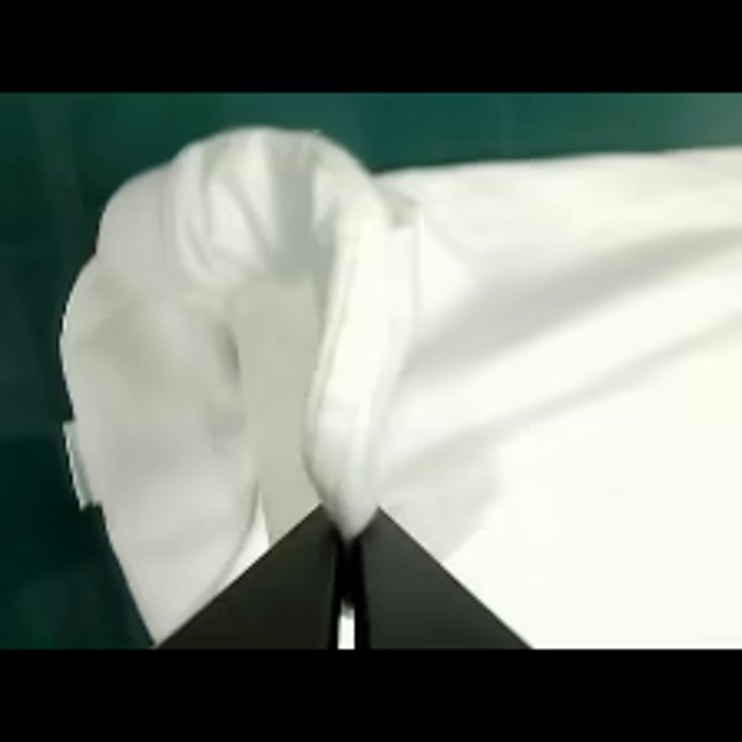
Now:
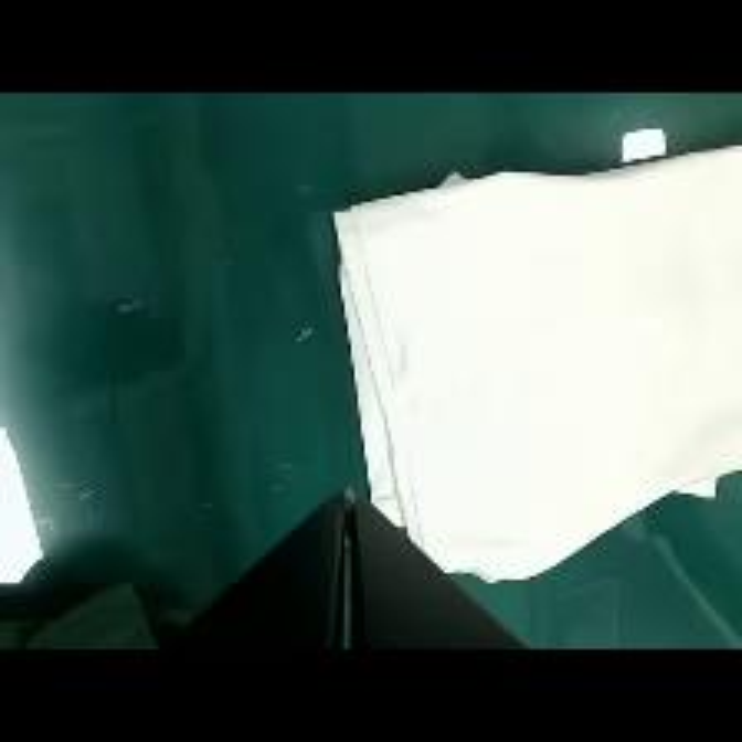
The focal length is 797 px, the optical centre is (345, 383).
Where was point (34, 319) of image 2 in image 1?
out of view
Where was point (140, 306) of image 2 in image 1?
out of view
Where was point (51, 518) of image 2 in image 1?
out of view
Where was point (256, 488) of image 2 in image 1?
out of view
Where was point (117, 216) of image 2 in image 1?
out of view
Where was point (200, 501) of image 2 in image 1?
out of view
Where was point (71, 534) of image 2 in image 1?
out of view
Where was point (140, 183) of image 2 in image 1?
out of view
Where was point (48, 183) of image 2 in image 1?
out of view
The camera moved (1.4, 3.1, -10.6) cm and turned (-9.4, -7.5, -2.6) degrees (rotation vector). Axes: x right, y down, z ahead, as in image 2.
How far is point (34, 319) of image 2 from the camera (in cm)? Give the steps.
Match in image 1: out of view, so can't triangulate
Depth by eye ≈ 31.8 cm
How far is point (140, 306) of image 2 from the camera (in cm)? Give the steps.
Match in image 1: out of view, so can't triangulate
Depth by eye ≈ 33.0 cm
